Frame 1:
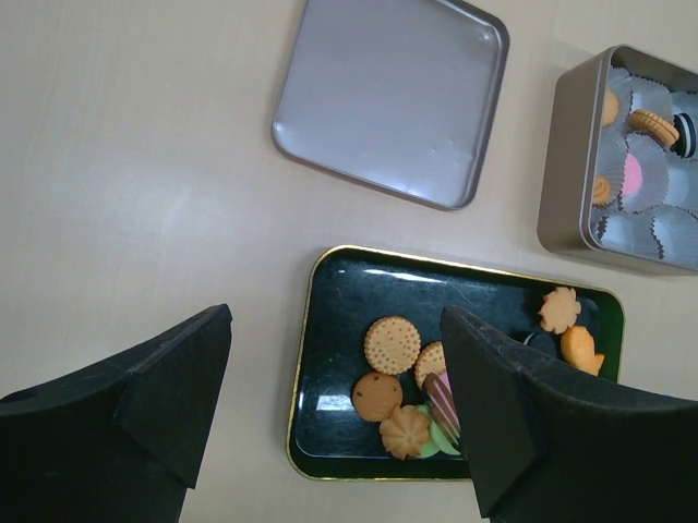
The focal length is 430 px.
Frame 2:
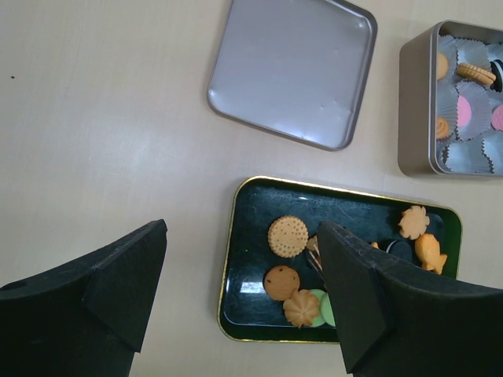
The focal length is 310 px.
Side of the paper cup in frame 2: right.
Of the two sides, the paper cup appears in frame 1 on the right.
